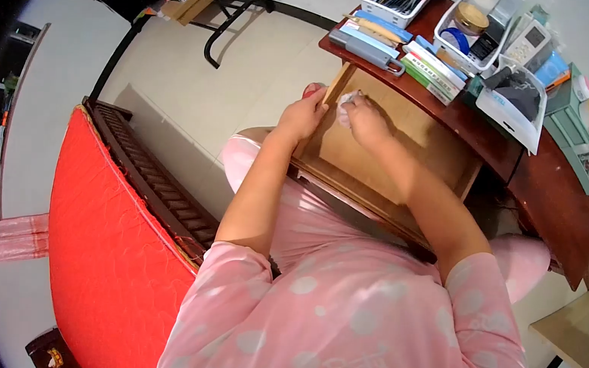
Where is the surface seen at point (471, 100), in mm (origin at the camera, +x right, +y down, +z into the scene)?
(331, -172, 329)

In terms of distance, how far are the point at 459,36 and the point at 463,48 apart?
25mm

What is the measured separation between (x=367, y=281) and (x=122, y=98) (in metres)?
1.629

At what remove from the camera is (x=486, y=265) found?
20.7 cm

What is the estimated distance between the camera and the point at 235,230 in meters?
0.352

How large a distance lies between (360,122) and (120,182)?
76.8cm

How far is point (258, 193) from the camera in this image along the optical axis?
1.204 feet

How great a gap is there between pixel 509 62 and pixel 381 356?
0.578 m

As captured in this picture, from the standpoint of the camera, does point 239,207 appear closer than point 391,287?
No

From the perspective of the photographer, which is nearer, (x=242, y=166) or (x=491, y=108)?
(x=491, y=108)

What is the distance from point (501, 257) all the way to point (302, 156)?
52.5 centimetres

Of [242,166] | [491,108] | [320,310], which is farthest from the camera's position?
[242,166]

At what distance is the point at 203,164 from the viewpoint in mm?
956

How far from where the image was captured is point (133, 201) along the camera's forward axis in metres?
0.614

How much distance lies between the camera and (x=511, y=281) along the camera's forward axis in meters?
0.299

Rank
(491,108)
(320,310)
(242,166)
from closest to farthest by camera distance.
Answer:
(320,310) → (491,108) → (242,166)

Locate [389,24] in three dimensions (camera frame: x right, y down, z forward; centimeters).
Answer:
(18.1, -33.3, 36.3)

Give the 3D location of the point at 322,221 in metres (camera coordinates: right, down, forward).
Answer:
(0.057, 0.075, 0.465)

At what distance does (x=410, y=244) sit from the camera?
0.407 meters

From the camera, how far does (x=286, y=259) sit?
485 mm

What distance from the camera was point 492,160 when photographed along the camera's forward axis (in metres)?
0.315

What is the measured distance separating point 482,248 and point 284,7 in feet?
4.177
